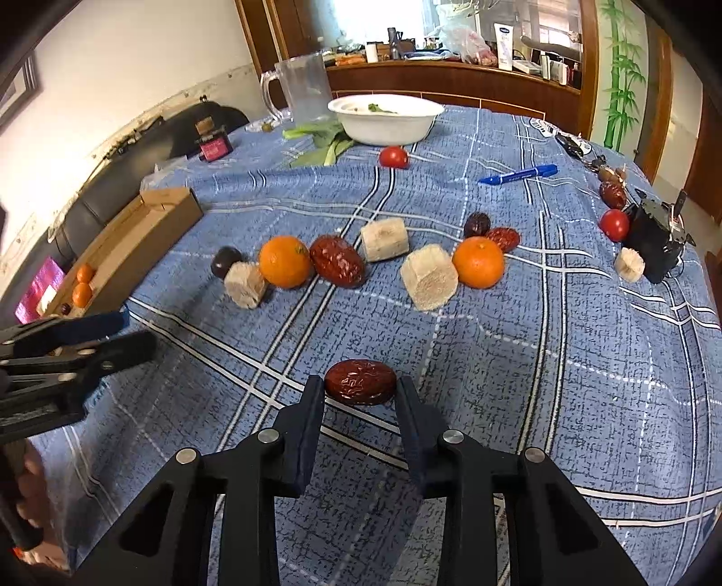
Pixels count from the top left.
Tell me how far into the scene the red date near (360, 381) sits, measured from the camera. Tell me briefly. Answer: 0.115 metres from the camera.
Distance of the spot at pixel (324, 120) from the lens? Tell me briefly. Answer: Around 0.381 metres.
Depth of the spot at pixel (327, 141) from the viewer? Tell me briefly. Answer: About 0.336 metres.
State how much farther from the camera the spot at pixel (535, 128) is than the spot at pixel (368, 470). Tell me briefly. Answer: 0.204 metres more distance.
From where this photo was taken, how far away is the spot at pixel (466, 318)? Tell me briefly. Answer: 0.151 metres, roughly.
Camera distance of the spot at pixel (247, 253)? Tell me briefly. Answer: Maybe 0.219 metres.
